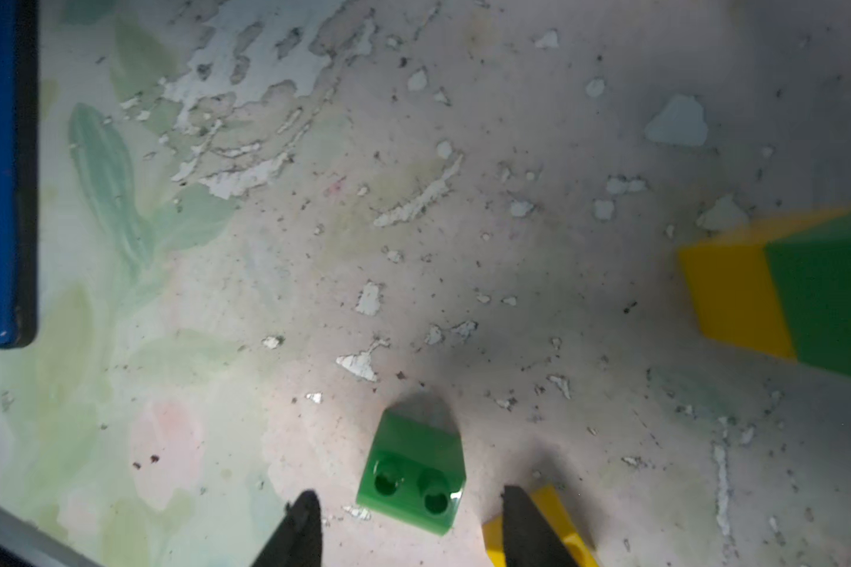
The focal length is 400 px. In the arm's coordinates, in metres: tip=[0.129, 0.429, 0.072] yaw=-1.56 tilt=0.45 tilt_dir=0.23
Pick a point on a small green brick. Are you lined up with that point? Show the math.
Small green brick: pixel (412, 478)
Spot straight below the gripper: (415, 443)
Gap right in the picture: about 0.000 m
Gap up in the picture: about -0.008 m
Picture right, in the arm's axes = (cos(yaw), sin(yaw)) = (cos(-1.56), sin(-1.56)) = (0.011, -1.000)
Picture up, in the arm's axes = (-sin(yaw), cos(yaw)) = (1.000, 0.011)
Move = gap right * picture right + gap up * picture up = 0.000 * (0.011, -1.000) + (-0.008) * (1.000, 0.011) = (-0.008, 0.000) m
Target = tip + move = (0.129, 0.429) + (-0.008, 0.000) = (0.121, 0.429) m
Length of the move = sqrt((-0.008)^2 + 0.000^2) = 0.008 m
Lined up (within 0.02 m)? 0.008 < 0.02, so yes
